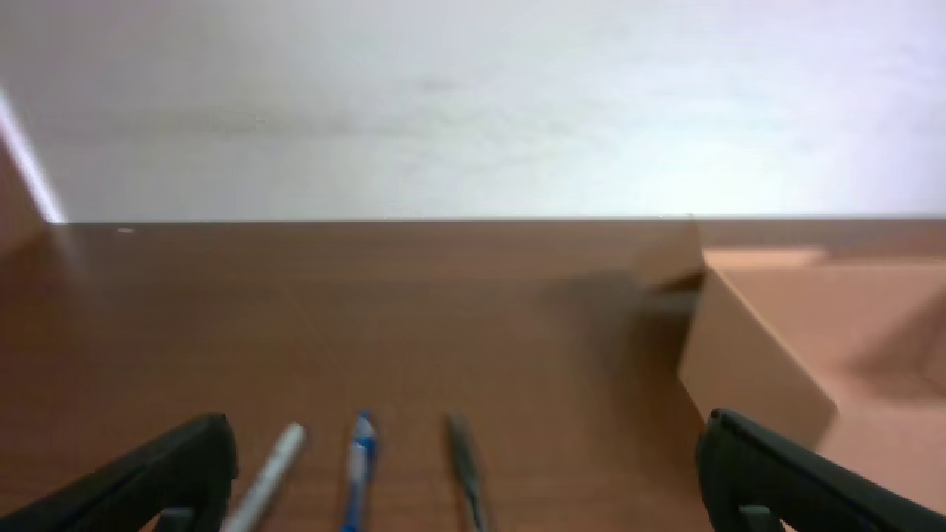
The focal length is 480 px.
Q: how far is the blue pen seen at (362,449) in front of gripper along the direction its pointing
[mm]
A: 153
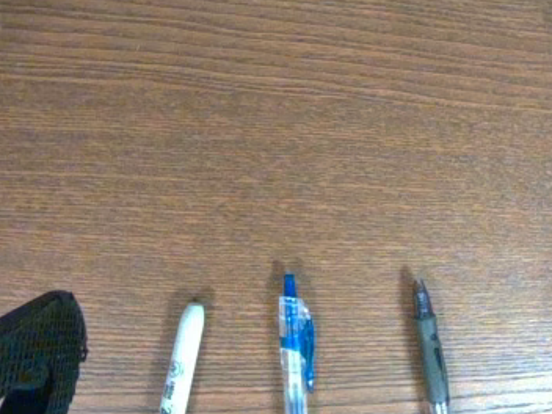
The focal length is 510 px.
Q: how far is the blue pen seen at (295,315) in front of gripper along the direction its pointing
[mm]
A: 105
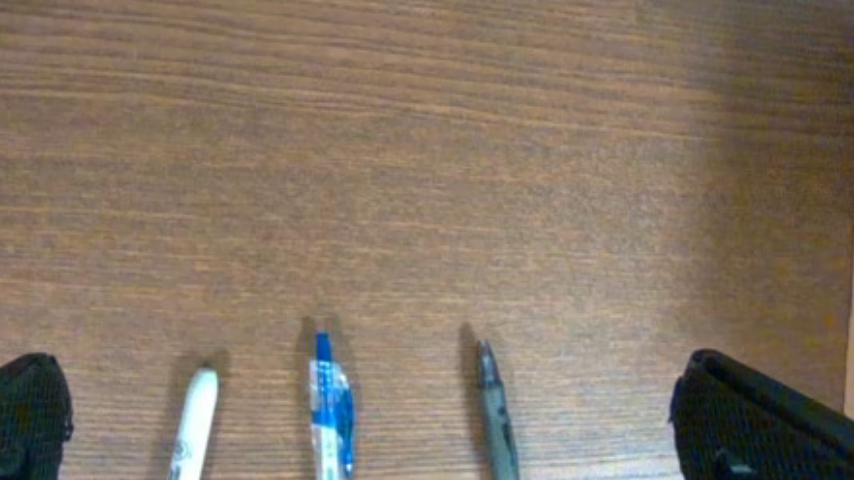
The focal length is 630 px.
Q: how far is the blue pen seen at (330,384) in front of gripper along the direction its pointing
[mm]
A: 105
